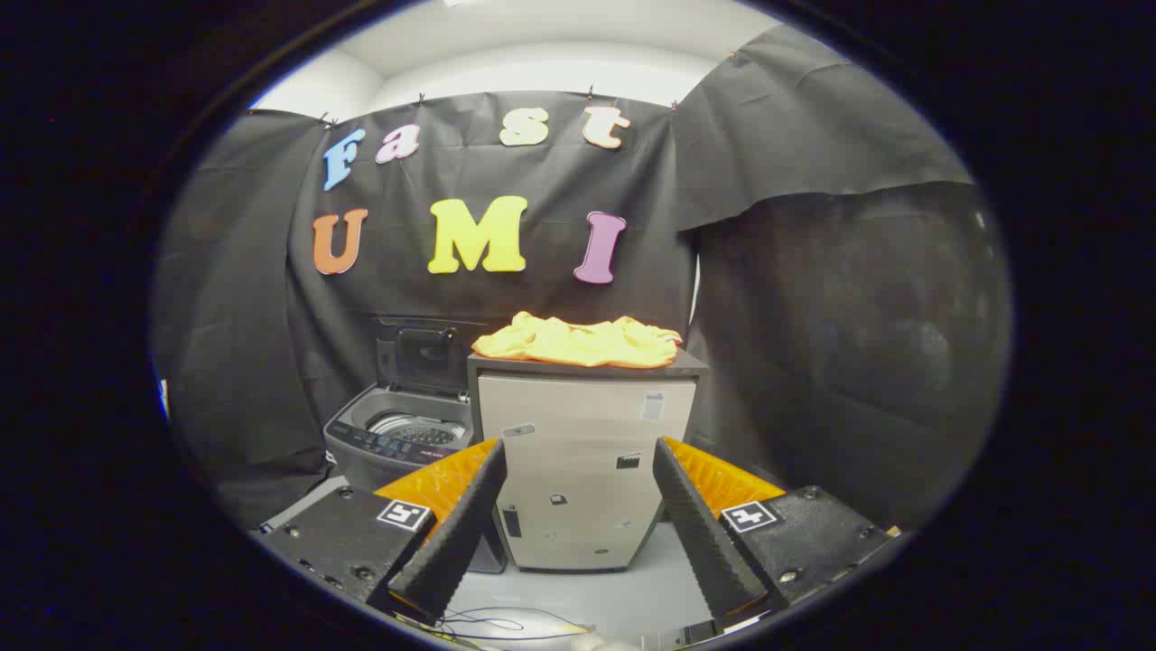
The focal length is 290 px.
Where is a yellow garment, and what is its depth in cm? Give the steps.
Location: (628, 344)
Edge pixels: (483, 336), (677, 344)
Size in pixels = sqrt((677 - 483)^2 + (344 - 336)^2) = 194 px
True size ≈ 34.2 cm
Depth = focal length * true size / size in pixels = 290 * 34.2 / 194 = 51.1 cm
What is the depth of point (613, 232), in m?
0.989
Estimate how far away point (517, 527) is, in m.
0.510
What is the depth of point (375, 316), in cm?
95.5
